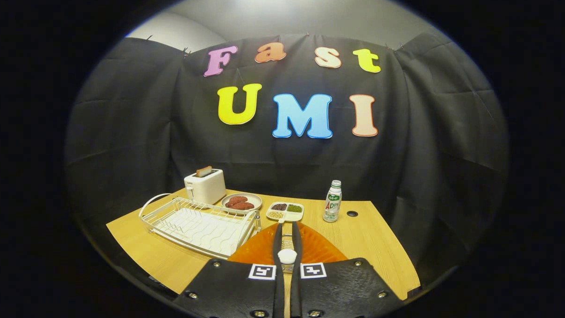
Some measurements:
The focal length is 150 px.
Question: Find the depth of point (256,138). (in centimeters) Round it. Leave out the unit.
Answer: 86

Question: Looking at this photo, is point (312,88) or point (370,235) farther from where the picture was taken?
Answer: point (312,88)

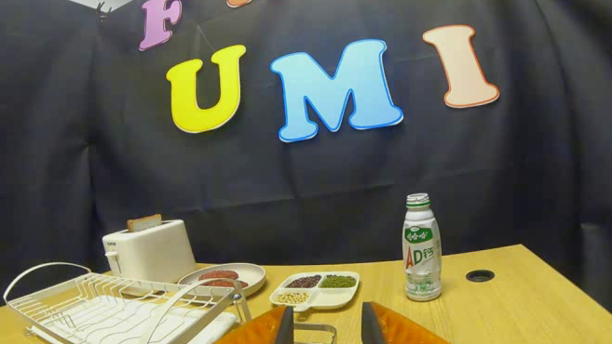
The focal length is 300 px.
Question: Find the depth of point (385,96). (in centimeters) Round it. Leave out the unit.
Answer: 75

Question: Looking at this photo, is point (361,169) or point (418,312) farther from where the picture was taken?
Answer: point (361,169)

